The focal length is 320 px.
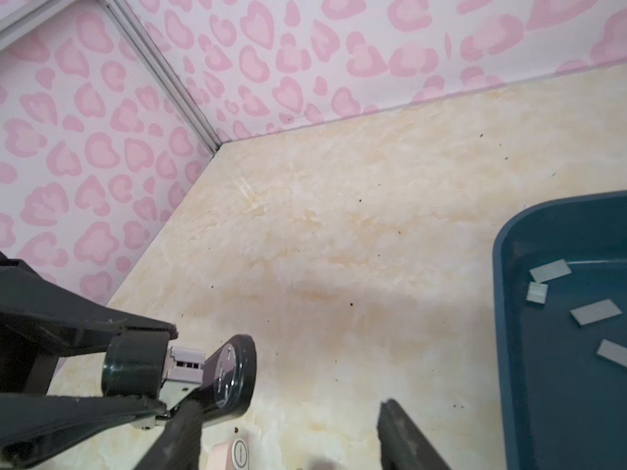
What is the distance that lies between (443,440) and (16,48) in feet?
2.721

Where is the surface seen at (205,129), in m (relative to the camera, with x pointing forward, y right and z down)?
(0.821, -0.292, -0.263)

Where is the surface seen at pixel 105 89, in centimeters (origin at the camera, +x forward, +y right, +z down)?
(64.5, -44.9, -29.3)

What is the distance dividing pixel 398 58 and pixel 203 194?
45.1cm

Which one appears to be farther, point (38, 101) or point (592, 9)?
point (38, 101)

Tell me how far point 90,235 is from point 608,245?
2.609 ft

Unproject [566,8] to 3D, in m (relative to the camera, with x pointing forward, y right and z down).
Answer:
(0.418, 0.308, -0.260)

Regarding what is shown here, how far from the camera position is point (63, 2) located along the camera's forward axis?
1.827ft

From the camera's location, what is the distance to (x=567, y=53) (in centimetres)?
45.0

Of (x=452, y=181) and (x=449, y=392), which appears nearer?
(x=449, y=392)

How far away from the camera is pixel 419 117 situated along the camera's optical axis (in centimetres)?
51.4

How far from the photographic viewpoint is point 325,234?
444 mm

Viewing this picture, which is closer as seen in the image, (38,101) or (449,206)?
(449,206)

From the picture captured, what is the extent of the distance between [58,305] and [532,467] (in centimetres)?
29.6

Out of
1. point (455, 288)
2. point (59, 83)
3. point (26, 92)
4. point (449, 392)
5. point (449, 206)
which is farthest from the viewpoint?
point (59, 83)

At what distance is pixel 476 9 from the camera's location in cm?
44.8

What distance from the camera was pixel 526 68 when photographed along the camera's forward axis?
1.571 feet

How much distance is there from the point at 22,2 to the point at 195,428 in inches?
31.31

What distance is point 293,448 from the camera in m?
0.290

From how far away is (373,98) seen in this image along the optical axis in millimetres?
600

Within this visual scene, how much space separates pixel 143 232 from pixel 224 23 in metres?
0.462

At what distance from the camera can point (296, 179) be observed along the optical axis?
55.8cm

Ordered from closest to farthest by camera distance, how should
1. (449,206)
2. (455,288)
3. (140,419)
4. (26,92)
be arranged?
1. (140,419)
2. (455,288)
3. (449,206)
4. (26,92)
